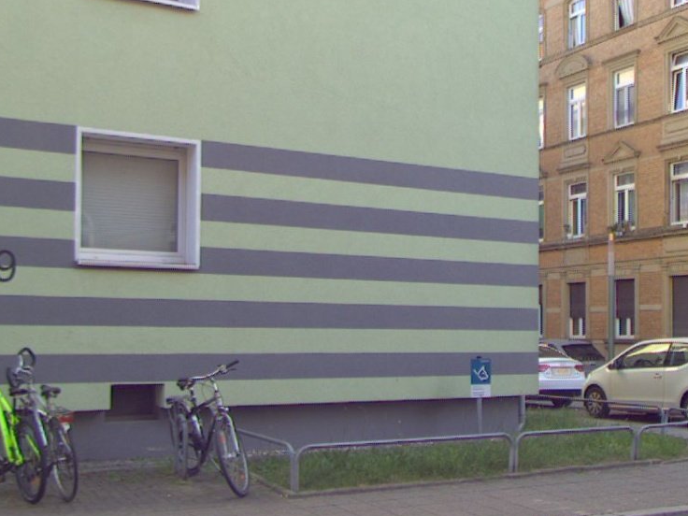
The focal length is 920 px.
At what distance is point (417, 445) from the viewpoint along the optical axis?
9.68 meters

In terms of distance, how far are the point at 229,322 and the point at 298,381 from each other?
42.3 inches

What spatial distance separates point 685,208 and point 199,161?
70.0 feet

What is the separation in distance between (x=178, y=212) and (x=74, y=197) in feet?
3.92

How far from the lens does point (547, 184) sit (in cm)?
3284

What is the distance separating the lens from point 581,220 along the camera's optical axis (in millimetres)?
31081

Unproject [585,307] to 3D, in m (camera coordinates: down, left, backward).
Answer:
(1.60, -8.20, -30.75)

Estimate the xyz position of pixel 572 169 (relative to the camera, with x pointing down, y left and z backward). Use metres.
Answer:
(-2.92, -7.92, -31.56)

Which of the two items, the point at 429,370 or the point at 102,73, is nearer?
the point at 102,73

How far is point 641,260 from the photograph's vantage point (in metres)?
28.6

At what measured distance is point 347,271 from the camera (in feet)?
35.8

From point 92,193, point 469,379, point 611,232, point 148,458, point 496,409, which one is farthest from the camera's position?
point 611,232

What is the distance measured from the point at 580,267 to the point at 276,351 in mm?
22418

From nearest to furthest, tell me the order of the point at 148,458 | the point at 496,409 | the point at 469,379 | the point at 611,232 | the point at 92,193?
the point at 148,458, the point at 92,193, the point at 469,379, the point at 496,409, the point at 611,232

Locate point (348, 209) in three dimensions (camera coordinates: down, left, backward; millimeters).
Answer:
(-546, -68, -11001)

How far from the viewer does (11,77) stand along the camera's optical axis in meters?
9.29

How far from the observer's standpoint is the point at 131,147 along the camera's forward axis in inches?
401

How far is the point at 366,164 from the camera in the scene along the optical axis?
11.2 metres

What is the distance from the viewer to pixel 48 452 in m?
7.76

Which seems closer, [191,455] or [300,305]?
[191,455]

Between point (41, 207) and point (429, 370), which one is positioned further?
point (429, 370)

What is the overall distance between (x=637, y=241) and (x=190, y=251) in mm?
21690

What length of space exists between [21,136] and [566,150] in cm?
2517
